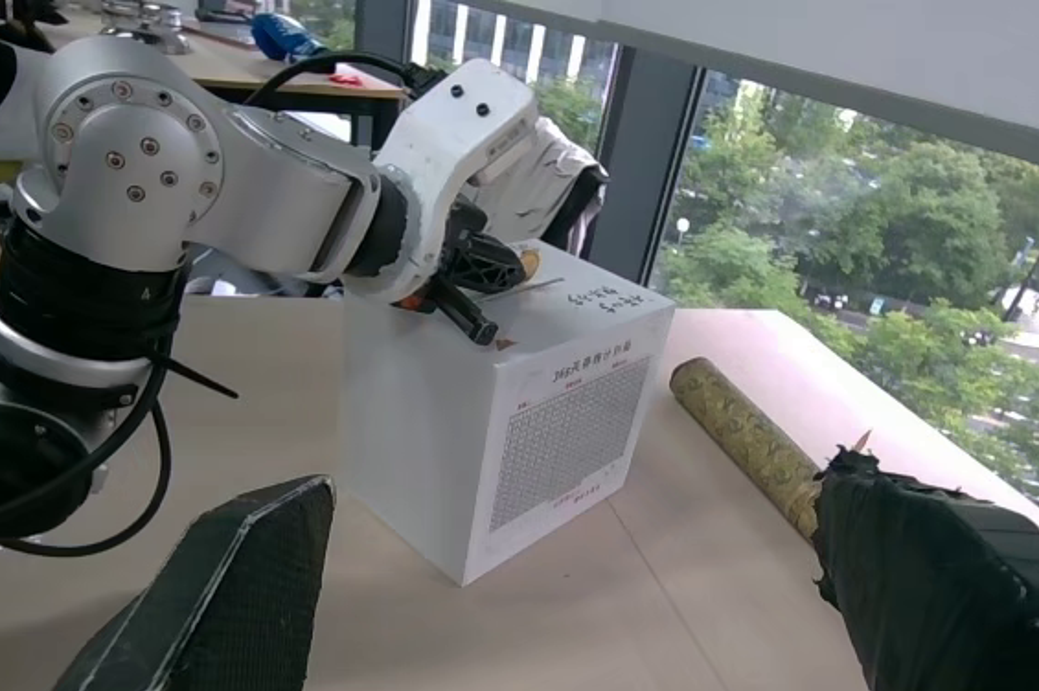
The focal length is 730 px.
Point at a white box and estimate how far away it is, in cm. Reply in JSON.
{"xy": [473, 449], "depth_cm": 36.5}
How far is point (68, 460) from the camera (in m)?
0.267
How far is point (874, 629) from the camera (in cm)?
8.6
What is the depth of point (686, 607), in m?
0.431
